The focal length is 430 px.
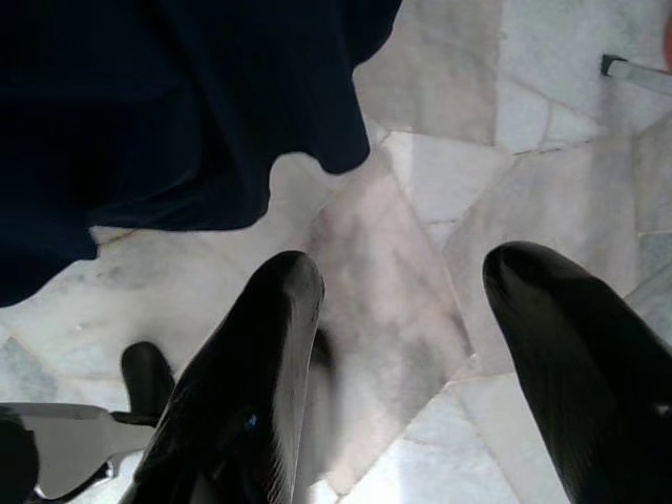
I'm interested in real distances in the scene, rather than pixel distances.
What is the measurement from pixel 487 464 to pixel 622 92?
60.5 cm

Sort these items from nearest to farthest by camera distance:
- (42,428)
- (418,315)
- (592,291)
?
(592,291), (42,428), (418,315)

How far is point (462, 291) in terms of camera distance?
0.64 meters

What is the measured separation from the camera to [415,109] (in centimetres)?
64.9

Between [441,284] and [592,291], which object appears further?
[441,284]

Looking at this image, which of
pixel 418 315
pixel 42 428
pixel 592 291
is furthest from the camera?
pixel 418 315

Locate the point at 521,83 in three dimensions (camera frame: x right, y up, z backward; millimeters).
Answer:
(285, 251, -648)

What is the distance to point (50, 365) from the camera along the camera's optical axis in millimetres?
667

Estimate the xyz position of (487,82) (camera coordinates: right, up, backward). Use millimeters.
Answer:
(234, 252, -648)

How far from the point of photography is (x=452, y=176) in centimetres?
64.9

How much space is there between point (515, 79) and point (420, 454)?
0.59m

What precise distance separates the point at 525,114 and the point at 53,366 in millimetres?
838

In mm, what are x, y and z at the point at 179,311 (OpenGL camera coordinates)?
(-242, -100, -652)

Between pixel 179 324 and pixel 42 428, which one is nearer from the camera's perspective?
pixel 42 428

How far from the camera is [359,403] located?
64.8 cm

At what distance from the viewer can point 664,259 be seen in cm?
64.8

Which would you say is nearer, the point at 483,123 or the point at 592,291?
the point at 592,291

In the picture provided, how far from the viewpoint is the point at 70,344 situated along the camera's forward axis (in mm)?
663

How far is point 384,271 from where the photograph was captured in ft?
2.12

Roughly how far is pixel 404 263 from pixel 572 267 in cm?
57.1

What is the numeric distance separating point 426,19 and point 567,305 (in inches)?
27.03

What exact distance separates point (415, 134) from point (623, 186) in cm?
32.9

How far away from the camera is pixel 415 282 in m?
0.65
